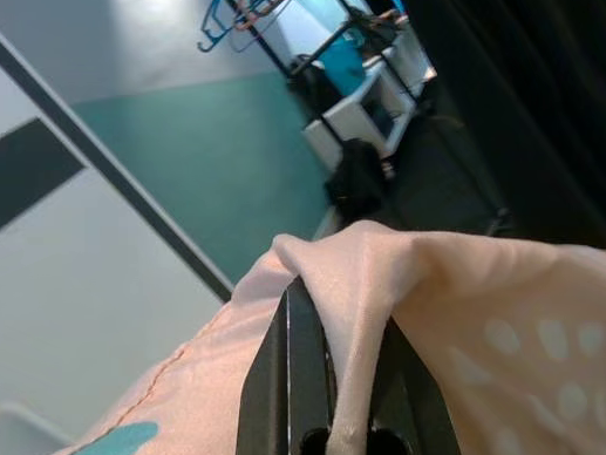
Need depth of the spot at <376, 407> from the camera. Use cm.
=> 6.9 centimetres
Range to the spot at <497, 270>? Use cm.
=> 11.3 centimetres
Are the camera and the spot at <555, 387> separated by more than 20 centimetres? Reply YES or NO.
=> NO
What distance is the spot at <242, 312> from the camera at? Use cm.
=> 13.4 centimetres
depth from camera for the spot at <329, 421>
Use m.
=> 0.068 metres
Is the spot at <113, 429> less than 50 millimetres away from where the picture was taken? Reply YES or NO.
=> NO
